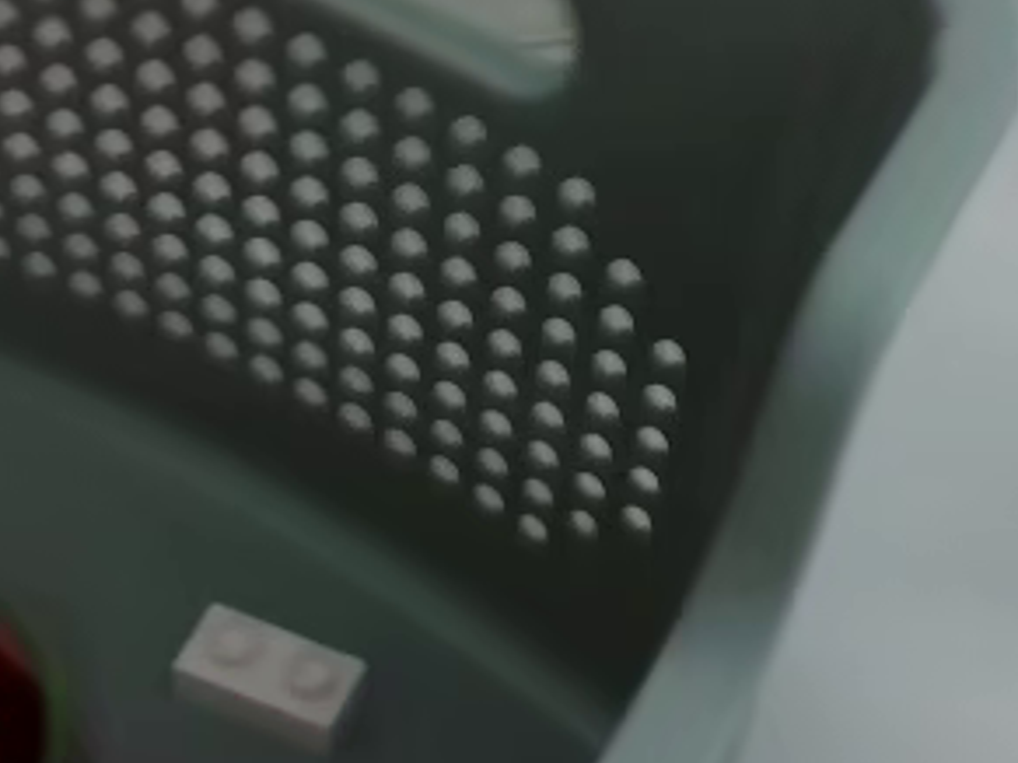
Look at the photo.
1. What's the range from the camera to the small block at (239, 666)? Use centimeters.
38.2
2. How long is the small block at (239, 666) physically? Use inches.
1.3
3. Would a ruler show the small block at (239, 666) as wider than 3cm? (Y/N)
N
